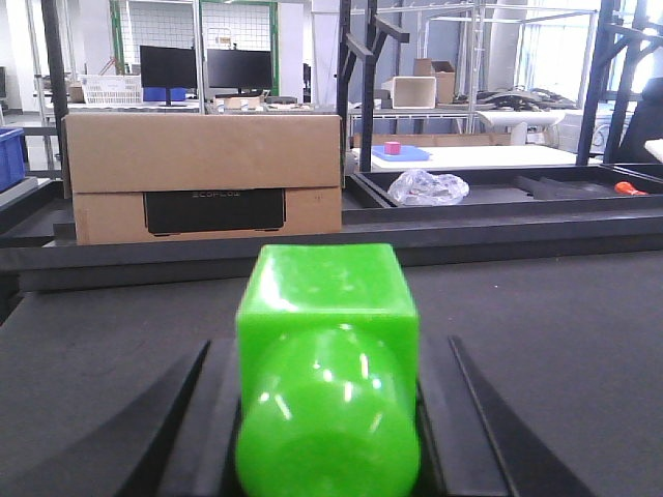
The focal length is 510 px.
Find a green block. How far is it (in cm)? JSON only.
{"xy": [326, 295], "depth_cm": 9.0}
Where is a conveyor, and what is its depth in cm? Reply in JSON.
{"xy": [580, 343], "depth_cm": 70.8}
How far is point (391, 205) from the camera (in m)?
1.50
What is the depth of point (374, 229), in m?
1.12
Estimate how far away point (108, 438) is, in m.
0.07
